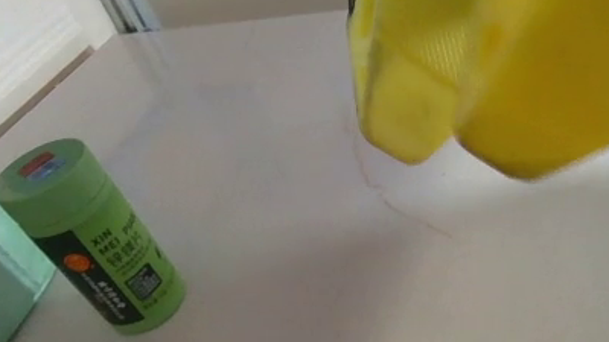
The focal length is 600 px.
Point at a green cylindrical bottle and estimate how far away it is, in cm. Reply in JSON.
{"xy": [55, 189], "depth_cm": 28.3}
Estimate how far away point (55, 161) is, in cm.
29.3
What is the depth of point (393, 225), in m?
0.365
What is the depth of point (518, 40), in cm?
6.9
